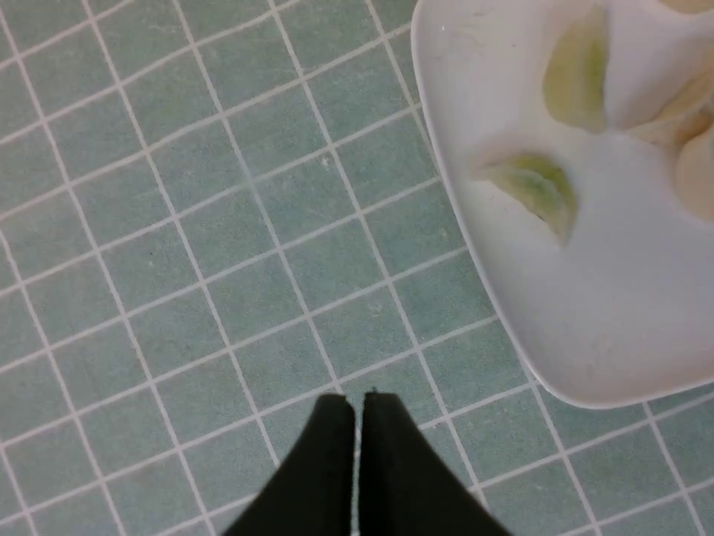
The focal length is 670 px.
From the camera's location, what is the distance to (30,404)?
0.368 meters

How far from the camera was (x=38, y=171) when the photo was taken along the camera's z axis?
0.371 meters

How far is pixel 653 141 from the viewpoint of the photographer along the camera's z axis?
1.099 feet

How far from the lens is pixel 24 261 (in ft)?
1.215

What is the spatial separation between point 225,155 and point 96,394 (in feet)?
0.488

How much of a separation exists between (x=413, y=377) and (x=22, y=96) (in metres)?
0.266

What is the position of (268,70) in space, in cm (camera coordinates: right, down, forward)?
(-4.8, -10.7, 36.4)

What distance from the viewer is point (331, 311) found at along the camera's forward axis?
1.175 ft

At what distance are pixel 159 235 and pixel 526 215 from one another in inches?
7.72

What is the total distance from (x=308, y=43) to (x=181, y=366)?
18.7cm

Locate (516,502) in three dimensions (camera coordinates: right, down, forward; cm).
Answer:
(8.3, 12.2, 35.1)

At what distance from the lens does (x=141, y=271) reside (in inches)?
14.40

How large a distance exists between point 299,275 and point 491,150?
120 millimetres

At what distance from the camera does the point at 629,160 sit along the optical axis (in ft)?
1.116

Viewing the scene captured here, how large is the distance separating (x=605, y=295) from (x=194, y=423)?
226 millimetres

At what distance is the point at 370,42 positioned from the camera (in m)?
0.359

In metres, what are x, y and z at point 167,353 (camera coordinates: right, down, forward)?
(-0.103, 0.047, 0.364)

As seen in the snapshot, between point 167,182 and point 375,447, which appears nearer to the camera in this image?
point 375,447

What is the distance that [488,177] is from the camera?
1.128 feet

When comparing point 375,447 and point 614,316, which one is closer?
point 375,447
